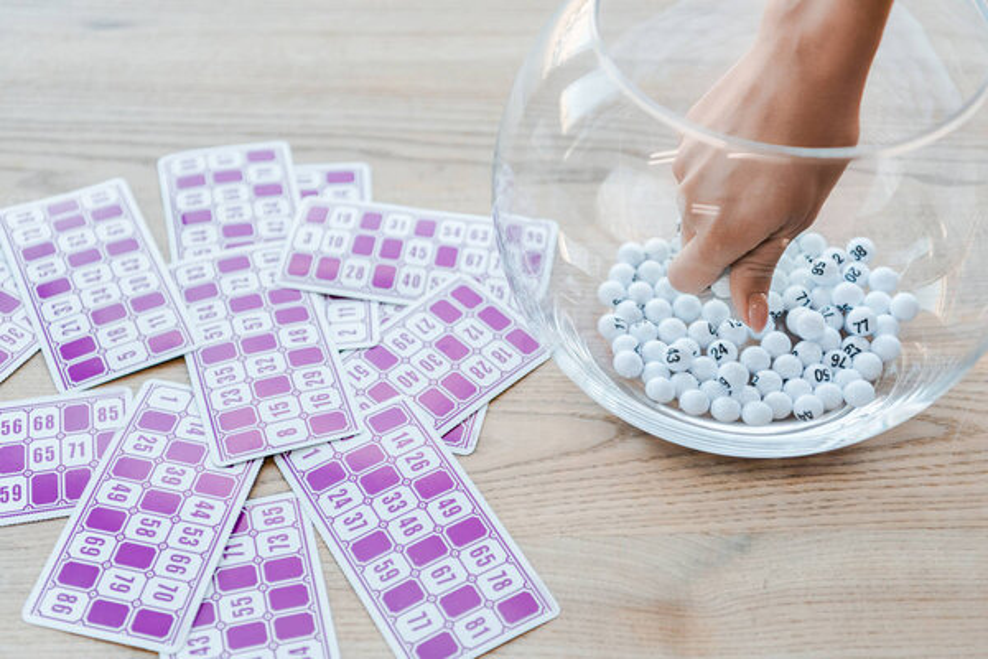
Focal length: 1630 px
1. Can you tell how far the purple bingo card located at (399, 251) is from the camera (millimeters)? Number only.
935
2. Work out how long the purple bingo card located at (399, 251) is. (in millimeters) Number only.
155
